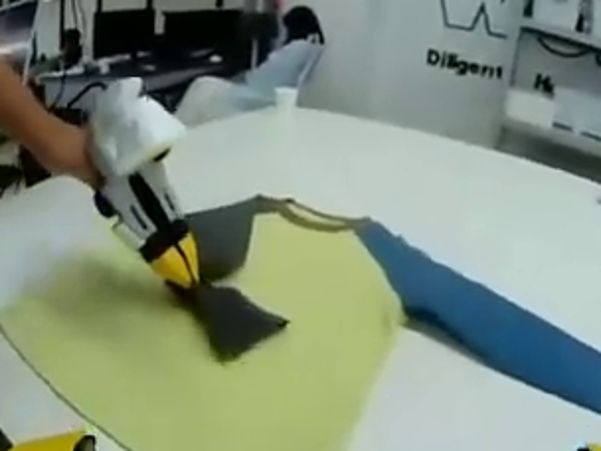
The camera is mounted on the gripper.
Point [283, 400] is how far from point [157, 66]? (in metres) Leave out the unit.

2.57

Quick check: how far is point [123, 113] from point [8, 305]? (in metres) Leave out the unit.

0.26

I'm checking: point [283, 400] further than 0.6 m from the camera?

No.

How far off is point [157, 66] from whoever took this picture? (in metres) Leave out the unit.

2.41

